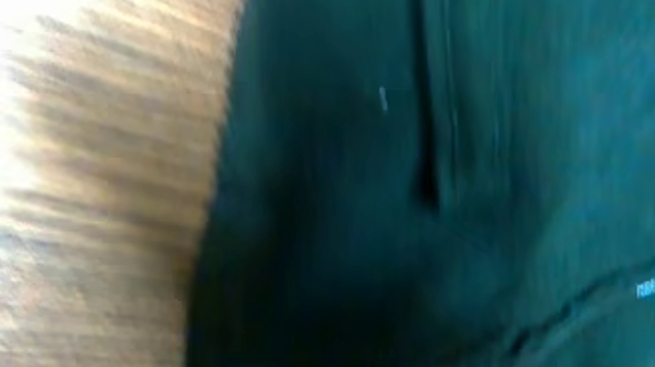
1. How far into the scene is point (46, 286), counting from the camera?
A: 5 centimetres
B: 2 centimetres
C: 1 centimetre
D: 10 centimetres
D
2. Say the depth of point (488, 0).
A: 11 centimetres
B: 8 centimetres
A
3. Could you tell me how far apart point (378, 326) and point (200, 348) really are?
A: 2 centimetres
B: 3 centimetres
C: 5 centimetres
B
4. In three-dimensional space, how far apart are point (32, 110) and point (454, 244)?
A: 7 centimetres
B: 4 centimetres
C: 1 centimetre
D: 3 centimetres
A
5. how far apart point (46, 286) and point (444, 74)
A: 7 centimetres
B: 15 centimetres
A
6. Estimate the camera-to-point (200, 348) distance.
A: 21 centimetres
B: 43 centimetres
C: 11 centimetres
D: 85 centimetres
C
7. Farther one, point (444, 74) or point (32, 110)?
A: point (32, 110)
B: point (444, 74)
B
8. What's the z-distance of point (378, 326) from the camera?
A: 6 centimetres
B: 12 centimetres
B
